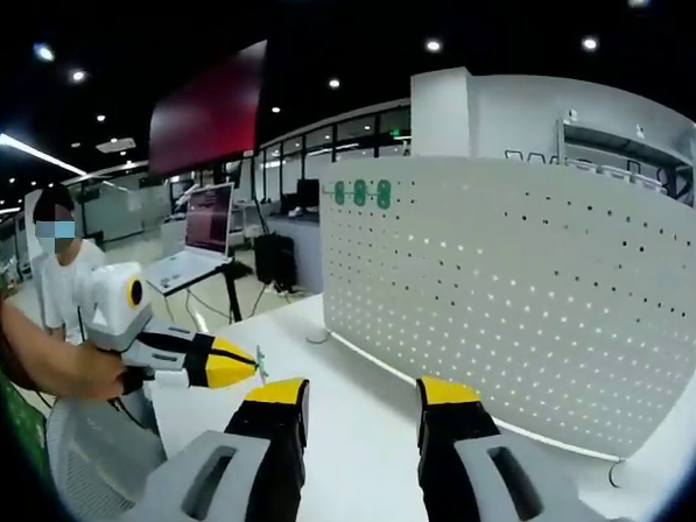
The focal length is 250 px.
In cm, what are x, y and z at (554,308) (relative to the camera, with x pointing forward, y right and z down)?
(20.3, 23.3, 5.3)

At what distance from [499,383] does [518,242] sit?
20.0 cm

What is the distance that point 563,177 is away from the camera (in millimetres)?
171

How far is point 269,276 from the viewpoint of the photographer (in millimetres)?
2753

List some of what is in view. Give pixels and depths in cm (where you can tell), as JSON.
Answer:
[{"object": "green hook", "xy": [260, 362]}, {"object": "laptop", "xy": [201, 240], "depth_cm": 78.5}, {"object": "pegboard", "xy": [533, 293], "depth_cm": 22.3}]

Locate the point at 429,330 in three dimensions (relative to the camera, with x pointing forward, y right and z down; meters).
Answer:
(0.347, 0.122, 0.105)

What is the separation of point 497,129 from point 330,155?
10.699ft

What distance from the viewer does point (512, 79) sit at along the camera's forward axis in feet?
5.533

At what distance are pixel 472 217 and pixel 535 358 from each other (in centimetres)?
19.9

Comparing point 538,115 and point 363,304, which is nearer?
point 363,304

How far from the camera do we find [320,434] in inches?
11.51

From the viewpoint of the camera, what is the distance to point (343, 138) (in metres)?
4.293

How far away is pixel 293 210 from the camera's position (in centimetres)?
287.7

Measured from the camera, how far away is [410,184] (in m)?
0.321

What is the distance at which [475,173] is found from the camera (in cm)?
25.0

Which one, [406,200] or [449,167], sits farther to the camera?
[406,200]

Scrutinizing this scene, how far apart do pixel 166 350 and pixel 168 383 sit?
0.159 ft
